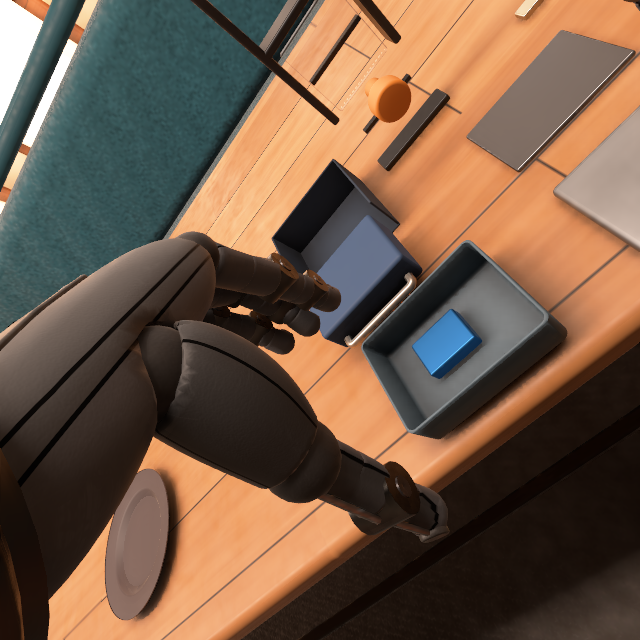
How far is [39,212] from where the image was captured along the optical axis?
1.778 metres

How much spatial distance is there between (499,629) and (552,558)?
21.5 centimetres

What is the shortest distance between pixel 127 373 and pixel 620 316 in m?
0.393

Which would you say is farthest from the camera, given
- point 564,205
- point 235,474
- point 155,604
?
point 155,604

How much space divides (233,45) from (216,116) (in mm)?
265

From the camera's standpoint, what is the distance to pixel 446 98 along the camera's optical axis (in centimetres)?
56.0

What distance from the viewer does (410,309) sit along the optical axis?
46.0 cm

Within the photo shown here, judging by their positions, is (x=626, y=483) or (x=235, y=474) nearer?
(x=235, y=474)

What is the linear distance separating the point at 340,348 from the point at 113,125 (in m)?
1.578

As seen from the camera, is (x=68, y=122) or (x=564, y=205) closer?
(x=564, y=205)

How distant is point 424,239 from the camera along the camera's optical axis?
1.713 ft

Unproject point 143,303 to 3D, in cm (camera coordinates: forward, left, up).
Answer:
(8.2, 3.4, 0.3)

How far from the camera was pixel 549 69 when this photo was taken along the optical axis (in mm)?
462

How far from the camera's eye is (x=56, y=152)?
5.437ft

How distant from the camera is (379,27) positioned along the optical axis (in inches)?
19.13

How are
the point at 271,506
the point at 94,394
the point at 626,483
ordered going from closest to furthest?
the point at 94,394 < the point at 271,506 < the point at 626,483

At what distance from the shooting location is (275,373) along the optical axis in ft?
0.287

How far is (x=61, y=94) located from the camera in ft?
5.157

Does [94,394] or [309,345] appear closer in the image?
[94,394]

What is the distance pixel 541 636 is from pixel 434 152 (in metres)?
1.050

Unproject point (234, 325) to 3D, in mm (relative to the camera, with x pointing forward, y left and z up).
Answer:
(171, 34, -2)

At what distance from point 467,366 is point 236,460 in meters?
0.382

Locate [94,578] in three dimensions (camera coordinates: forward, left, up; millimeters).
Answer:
(873, 459, -526)
